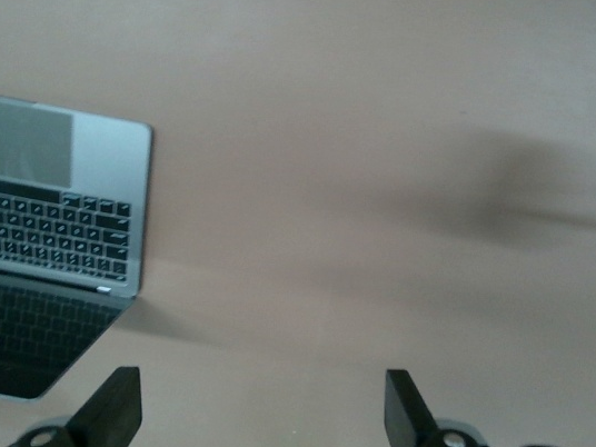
Question: What's the depth to the spot at pixel 592,301?
[A] 72.7 in [B] 20.6 in [C] 38.7 in
Answer: [B] 20.6 in

Question: Quick one: depth of the spot at pixel 555,397?
[A] 39.4 in [B] 22.3 in
Answer: [B] 22.3 in

Question: How far away does the spot at pixel 377,195 sit from the point where this was shot?
[A] 43.2 in [B] 28.8 in [C] 12.7 in [D] 19.1 in
Answer: [D] 19.1 in

Question: Compute the norm of the vector from the spot at pixel 555,397 to the spot at pixel 472,328.
[A] 3.7 in [B] 6.3 in
Answer: [B] 6.3 in

Question: Give me the range from the camera to the spot at pixel 420,311.
[A] 35.2 in [B] 12.4 in [C] 59.3 in [D] 20.9 in
Answer: [D] 20.9 in

